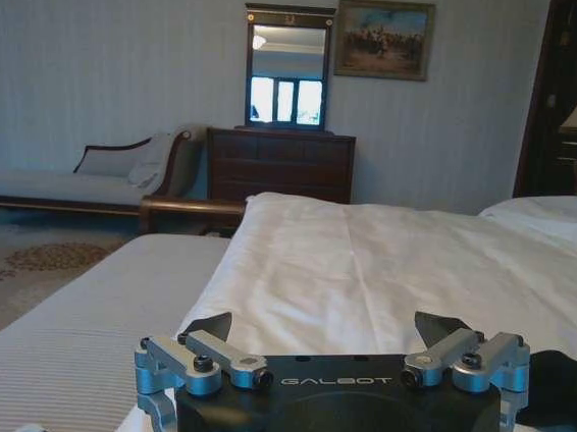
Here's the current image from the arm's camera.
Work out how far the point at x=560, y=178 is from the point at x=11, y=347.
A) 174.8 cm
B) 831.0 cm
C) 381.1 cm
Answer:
C
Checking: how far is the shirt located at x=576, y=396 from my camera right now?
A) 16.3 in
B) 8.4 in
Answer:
A
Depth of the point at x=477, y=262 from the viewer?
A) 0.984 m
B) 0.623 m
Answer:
A
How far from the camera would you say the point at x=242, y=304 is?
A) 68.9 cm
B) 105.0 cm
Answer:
A
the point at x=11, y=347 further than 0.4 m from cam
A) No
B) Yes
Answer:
B
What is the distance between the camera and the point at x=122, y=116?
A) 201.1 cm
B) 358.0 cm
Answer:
B
